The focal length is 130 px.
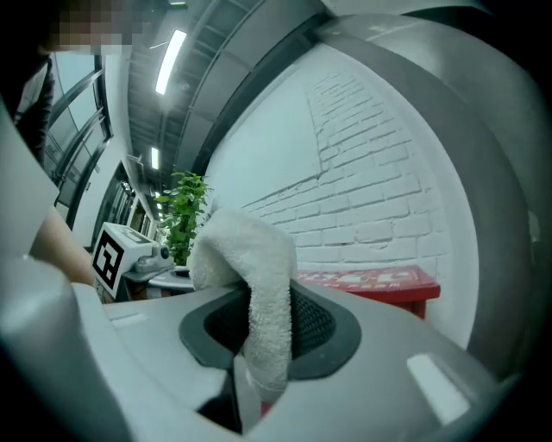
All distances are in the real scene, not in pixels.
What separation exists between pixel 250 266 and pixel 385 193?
0.459 m

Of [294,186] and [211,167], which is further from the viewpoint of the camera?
[211,167]

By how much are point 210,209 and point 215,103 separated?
6.037ft

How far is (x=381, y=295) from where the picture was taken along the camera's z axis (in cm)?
13.5

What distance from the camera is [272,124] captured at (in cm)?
100.3

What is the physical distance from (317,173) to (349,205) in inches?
8.49

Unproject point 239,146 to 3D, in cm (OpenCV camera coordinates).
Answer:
(-47.0, -88.4, 149.6)

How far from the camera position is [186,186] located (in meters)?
1.174

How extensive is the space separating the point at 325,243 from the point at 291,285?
40.9 centimetres

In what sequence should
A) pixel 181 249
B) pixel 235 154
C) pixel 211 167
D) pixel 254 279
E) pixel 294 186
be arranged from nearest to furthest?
1. pixel 254 279
2. pixel 294 186
3. pixel 181 249
4. pixel 235 154
5. pixel 211 167

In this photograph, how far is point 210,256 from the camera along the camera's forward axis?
90mm

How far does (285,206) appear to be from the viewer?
0.663m

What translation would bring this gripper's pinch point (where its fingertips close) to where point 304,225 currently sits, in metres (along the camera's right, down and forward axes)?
(0.128, -0.012, 0.441)

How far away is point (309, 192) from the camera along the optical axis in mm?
572

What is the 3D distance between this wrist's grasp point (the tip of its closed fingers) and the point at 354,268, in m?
0.378

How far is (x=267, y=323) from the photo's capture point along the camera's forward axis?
78mm

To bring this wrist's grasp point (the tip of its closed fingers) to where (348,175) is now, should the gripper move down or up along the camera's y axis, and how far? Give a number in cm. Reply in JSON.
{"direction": "up", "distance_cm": 20.9}

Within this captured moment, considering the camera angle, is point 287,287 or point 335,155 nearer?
point 287,287

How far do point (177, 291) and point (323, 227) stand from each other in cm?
47.4

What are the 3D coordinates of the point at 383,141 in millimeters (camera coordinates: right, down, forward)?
(399, -281, 364)

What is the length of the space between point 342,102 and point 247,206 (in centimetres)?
89.1

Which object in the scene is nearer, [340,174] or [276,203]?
[340,174]

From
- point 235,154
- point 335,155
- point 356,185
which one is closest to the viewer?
point 356,185

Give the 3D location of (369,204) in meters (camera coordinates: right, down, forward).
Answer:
(0.307, -0.040, 0.376)

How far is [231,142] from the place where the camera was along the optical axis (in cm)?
185.7

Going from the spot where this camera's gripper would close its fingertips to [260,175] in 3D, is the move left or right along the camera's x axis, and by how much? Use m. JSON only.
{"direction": "left", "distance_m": 0.107}

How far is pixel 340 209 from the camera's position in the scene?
45.0 centimetres
